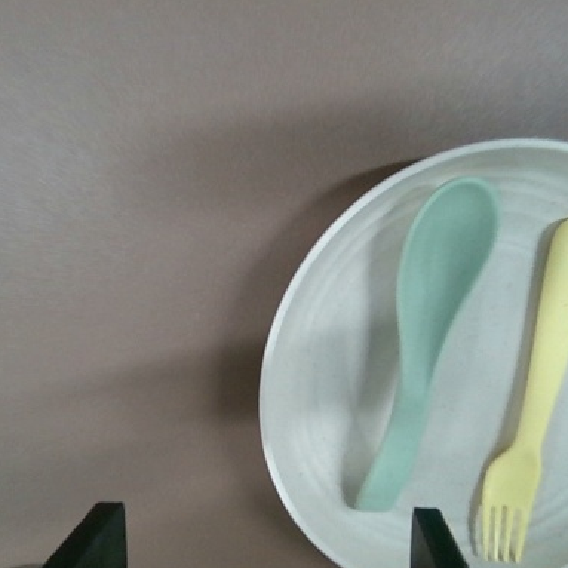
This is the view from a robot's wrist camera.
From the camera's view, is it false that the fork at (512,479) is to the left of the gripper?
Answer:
yes
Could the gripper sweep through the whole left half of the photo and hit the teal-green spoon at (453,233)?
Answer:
no
